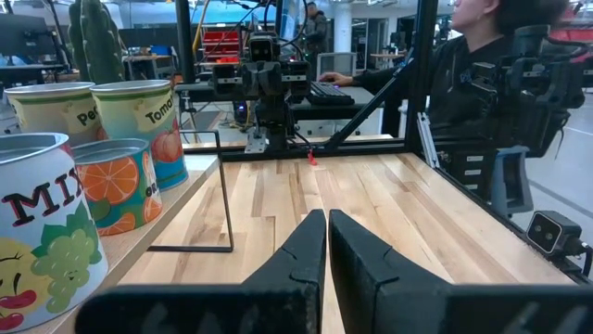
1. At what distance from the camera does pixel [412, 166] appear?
717 mm
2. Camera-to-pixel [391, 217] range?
506 mm
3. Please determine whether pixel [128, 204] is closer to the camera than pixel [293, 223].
yes
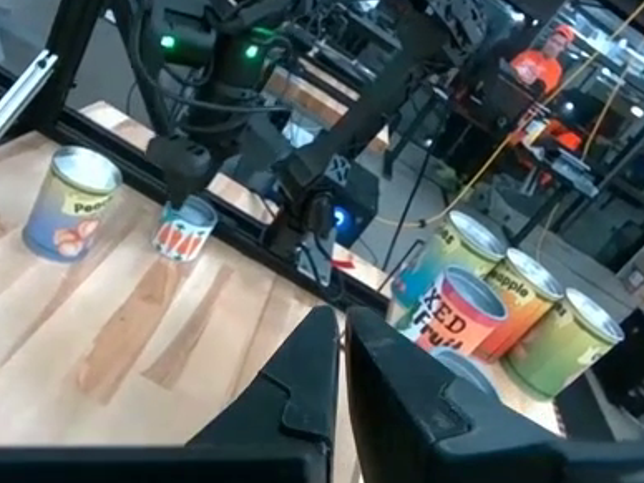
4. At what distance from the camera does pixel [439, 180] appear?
4556 mm
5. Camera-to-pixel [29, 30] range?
2720 mm
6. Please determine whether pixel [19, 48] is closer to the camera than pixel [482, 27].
no
